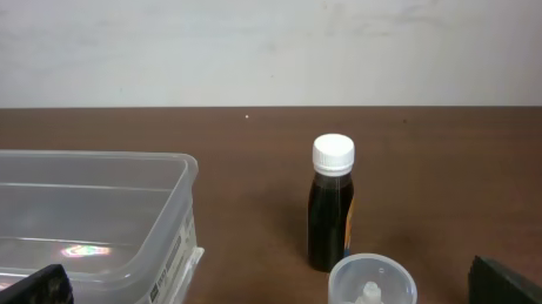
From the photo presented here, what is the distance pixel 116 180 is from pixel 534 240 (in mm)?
365

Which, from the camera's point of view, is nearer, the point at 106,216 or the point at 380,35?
the point at 106,216

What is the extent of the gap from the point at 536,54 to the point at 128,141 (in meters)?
0.61

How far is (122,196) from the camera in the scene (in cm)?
33.0

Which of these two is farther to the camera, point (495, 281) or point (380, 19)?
point (380, 19)

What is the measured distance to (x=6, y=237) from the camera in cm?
37.2

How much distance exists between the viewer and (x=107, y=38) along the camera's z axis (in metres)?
0.63

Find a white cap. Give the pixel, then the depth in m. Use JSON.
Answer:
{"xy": [333, 155], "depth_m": 0.276}

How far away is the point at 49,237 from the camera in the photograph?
36.7cm

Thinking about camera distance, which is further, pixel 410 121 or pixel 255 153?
pixel 410 121

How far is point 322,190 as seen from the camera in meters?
0.29

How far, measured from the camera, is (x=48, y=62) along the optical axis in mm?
658

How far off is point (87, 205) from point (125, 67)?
37.4cm

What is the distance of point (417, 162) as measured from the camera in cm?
46.5

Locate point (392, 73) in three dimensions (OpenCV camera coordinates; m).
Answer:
(0.191, -0.125, 0.608)

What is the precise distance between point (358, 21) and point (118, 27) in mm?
385

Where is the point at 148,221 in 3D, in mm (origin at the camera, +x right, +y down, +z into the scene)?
(-110, 62, 340)

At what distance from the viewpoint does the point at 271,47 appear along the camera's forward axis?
1.993ft
